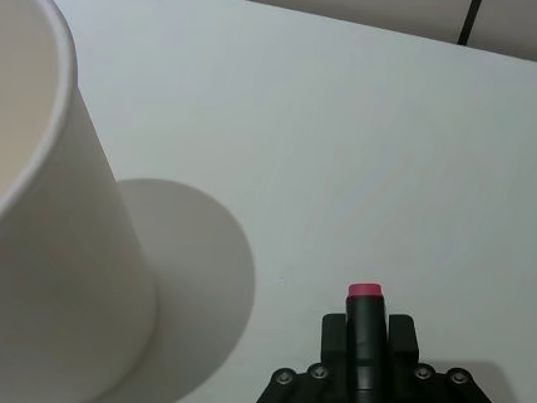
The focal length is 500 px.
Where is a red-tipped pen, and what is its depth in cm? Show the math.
Location: (364, 301)
Edges: (348, 358), (387, 357)
Apparent span = √((387 - 348)² + (358 - 357)²) = 39 px
Actual span ≈ 1.2 cm
Depth = focal length × actual span / apparent span = 500 × 1.2 / 39 = 15.4 cm
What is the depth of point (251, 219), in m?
0.189
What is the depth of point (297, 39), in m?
0.236
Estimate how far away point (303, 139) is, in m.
0.207
